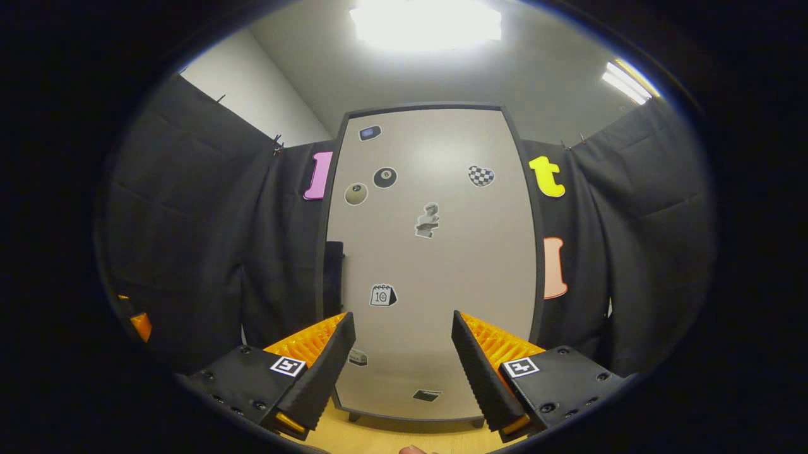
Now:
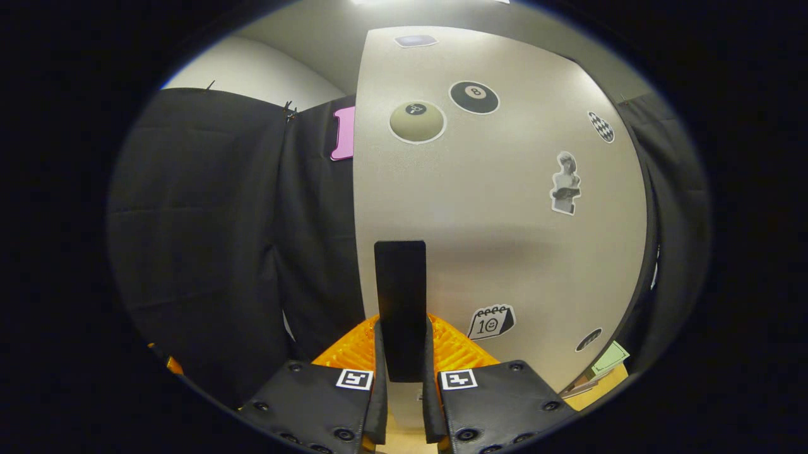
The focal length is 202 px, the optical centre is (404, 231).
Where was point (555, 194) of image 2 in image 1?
[418, 227]
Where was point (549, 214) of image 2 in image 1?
[413, 242]
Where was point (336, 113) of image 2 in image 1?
[315, 156]
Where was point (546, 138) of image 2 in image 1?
[423, 196]
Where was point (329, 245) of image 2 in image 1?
[289, 270]
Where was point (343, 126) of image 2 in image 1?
[318, 170]
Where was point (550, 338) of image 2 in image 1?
[428, 330]
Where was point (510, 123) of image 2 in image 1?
[399, 188]
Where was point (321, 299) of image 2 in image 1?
[276, 316]
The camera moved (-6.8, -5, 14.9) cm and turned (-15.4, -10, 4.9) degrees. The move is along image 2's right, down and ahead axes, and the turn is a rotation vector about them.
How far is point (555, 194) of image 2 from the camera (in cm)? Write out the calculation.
Match in image 1: (418, 227)
Lens distortion: too large to triangulate
Depth ≈ 15.0 cm
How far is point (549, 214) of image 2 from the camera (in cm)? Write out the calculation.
Match in image 1: (413, 242)
Lens distortion: too large to triangulate
Depth ≈ 15.1 cm
